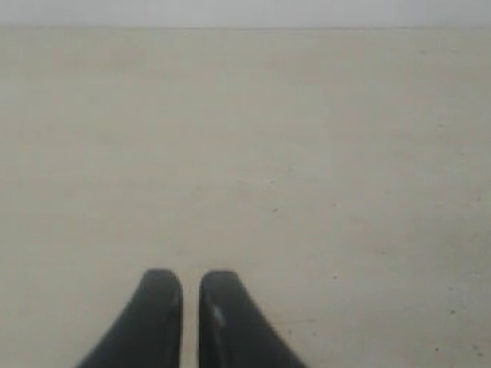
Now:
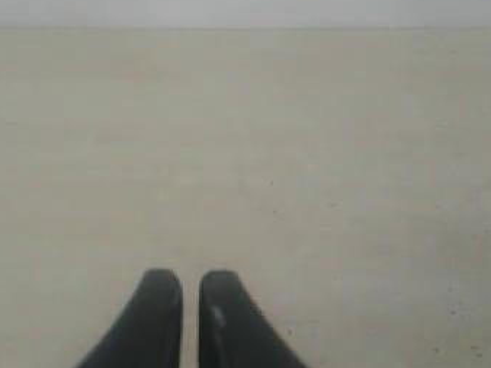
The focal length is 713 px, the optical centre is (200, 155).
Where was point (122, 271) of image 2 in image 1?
[123, 271]
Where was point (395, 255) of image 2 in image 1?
[396, 255]
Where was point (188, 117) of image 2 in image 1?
[188, 117]
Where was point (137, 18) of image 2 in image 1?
[137, 19]
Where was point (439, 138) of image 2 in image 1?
[439, 138]
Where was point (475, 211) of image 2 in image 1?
[476, 211]
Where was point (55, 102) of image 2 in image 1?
[56, 103]
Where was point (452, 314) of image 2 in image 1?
[452, 314]
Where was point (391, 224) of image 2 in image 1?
[391, 224]
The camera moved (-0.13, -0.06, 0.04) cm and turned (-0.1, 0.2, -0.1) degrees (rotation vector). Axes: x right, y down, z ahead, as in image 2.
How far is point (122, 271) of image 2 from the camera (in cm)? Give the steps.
Same point in image 1: (123, 271)
Lens distortion: small
Without the rotation = (123, 271) rotated by (0.1, -0.2, 0.1) degrees = (120, 270)
Parallax in x = 120 − 122 = -2 px, too small to triangulate
Depth by eye ≈ 40.5 cm
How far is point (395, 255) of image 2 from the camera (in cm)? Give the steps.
Same point in image 1: (396, 255)
Lens distortion: small
Without the rotation = (396, 255) rotated by (0.1, -0.2, 0.1) degrees = (393, 254)
Parallax in x = 393 − 395 = -2 px, too small to triangulate
Depth by eye ≈ 41.2 cm
